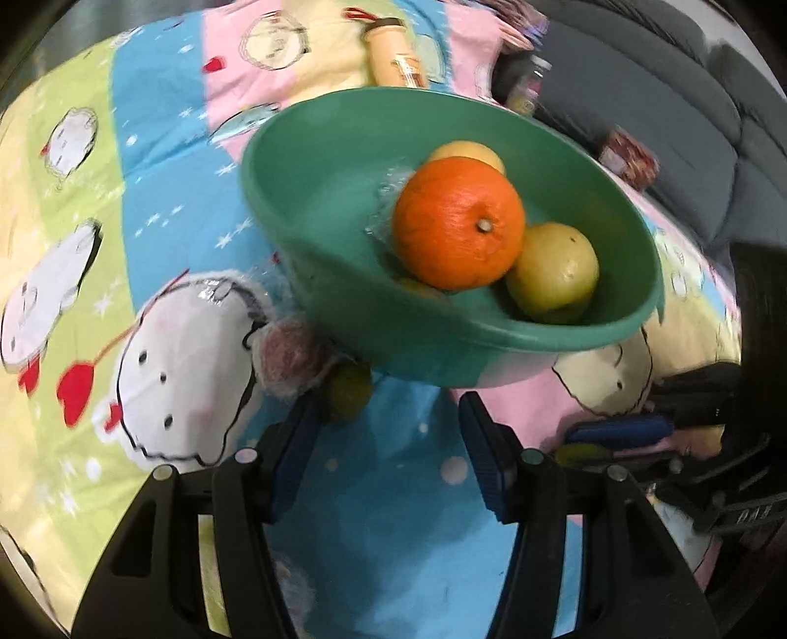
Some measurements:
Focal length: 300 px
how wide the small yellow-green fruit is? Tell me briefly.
Around 2.1 cm across.
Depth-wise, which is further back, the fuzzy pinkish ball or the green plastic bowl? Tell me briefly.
Looks like the fuzzy pinkish ball.
